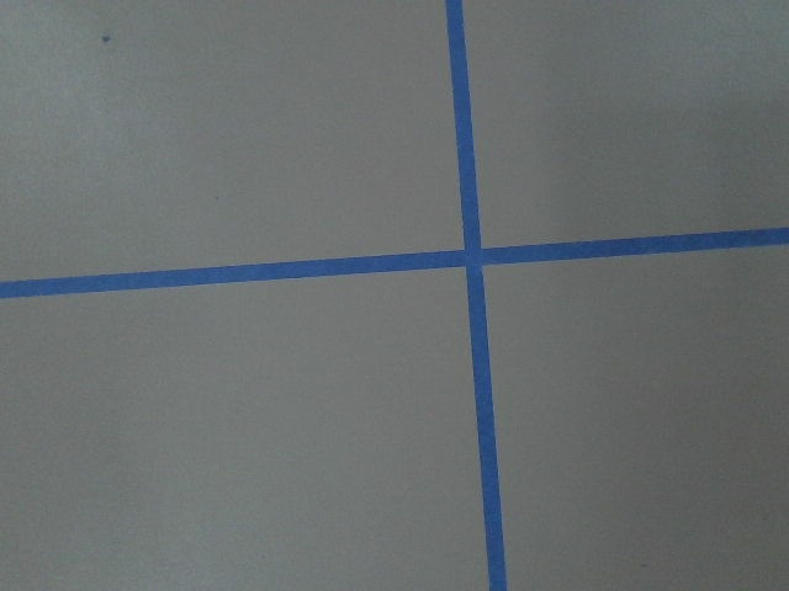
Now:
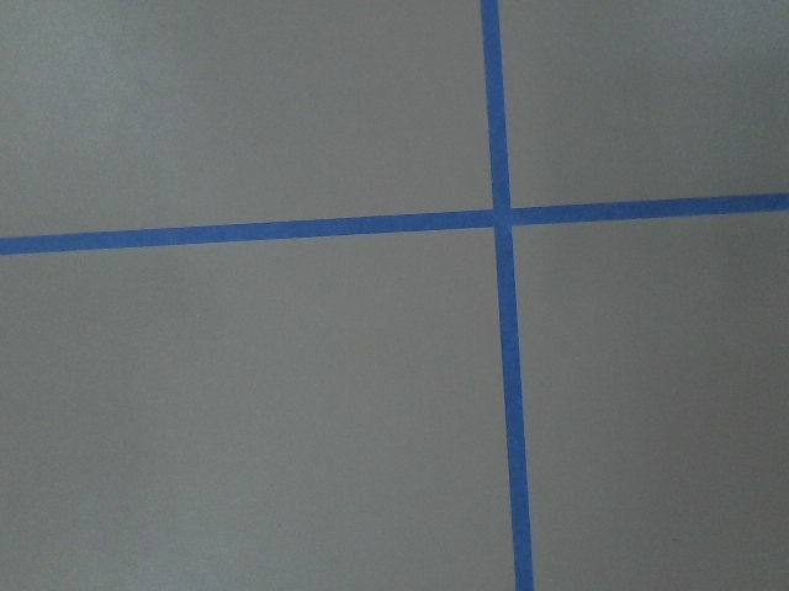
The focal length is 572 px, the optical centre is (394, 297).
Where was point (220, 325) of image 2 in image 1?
[205, 364]
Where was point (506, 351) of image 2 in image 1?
[478, 385]
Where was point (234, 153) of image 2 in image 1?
[218, 199]
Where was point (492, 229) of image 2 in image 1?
[464, 269]
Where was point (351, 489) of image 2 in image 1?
[333, 519]
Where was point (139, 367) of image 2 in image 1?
[129, 405]
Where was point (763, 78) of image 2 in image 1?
[717, 122]
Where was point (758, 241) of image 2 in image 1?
[716, 277]
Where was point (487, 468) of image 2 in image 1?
[463, 497]
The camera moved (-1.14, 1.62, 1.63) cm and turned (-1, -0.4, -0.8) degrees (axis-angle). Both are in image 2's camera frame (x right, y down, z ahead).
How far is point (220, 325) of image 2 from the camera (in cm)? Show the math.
Match in image 1: (205, 364)
Lens distortion: small
With the camera's turn undone = (205, 364) rotated by (1, 0.4, 0.8) degrees = (209, 351)
Disparity in y = 351 − 325 = 26 px
Pixels from centre = 351 − 297 = 54 px
Depth = (focal length × move down − pixels from centre × move ahead) / disparity = (572 × 1.62 − 54 × 1.63) / 26 = (926.64 − 88.02) / 26 = 838.62 / 26 = 32.3 cm
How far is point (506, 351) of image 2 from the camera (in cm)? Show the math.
Match in image 1: (478, 385)
Lens distortion: small
With the camera's turn undone = (478, 385) rotated by (1, 0.4, 0.8) degrees = (481, 376)
Disparity in x = 481 − 506 = -25 px
Pixels from centre = 481 − 394 = 87 px
Depth = (focal length × move right − pixels from centre × move ahead) / disparity = (572 × (-1.14) − 87 × 1.63) / (-25) = (-652.08 − 141.81) / (-25) = -793.89 / (-25) = 31.8 cm
